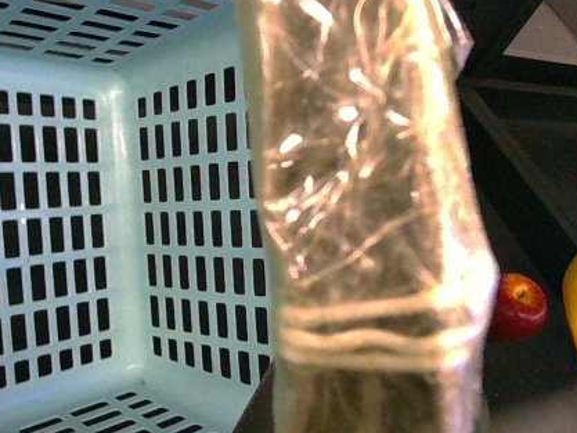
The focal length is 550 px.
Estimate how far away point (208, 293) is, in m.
0.301
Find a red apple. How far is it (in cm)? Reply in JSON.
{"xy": [520, 300], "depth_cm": 65.5}
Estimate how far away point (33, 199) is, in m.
0.301
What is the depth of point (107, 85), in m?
0.324
